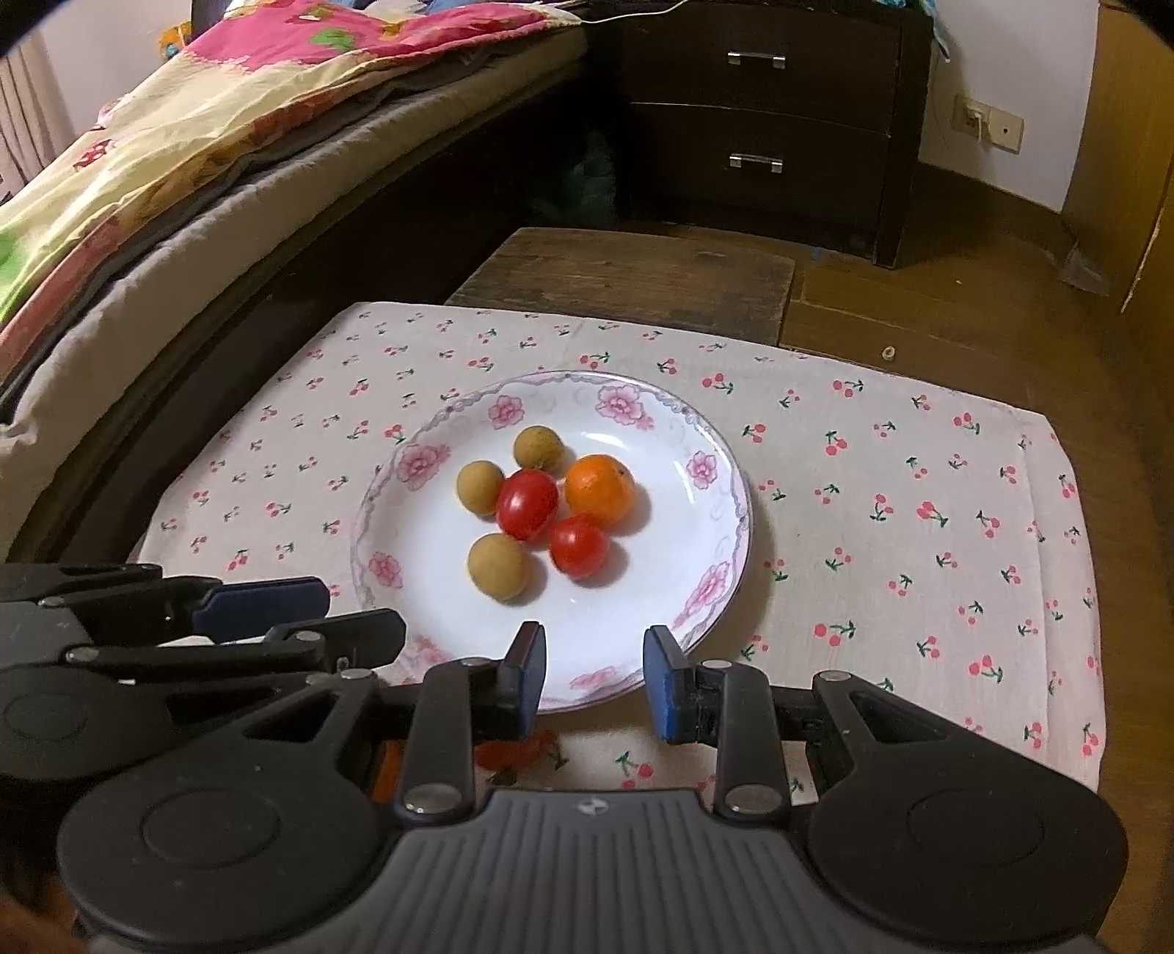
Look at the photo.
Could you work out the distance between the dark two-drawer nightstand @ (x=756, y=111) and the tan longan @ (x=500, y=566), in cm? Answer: Roughly 90.3 centimeters
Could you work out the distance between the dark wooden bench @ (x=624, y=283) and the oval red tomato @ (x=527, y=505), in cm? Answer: Roughly 25.9 centimeters
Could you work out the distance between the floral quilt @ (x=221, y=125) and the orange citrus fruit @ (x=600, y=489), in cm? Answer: Roughly 48.9 centimeters
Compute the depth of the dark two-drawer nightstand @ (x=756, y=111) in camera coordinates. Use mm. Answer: Roughly 714 millimeters
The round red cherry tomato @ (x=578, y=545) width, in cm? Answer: Roughly 3.1 centimeters
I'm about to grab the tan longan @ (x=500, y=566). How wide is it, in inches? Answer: Roughly 1.3 inches
